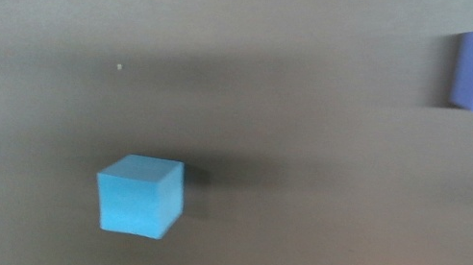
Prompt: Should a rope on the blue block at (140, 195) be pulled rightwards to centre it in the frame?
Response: Yes

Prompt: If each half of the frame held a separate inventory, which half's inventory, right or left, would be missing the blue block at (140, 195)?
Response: Right

